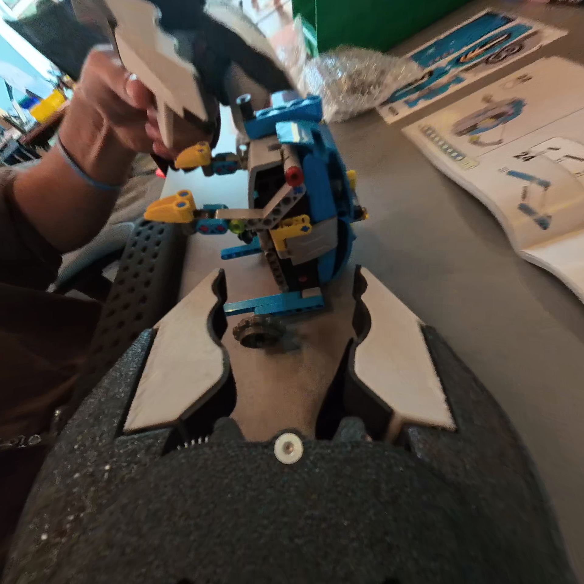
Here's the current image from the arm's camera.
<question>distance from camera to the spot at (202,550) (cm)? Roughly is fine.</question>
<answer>4 centimetres</answer>
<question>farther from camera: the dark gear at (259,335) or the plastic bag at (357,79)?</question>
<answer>the plastic bag</answer>
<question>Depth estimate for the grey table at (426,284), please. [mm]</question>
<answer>176 millimetres</answer>
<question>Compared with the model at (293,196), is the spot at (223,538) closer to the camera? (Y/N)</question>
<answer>Y</answer>
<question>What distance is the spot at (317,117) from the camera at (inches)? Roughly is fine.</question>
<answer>5 inches</answer>
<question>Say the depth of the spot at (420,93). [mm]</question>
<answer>281 millimetres</answer>
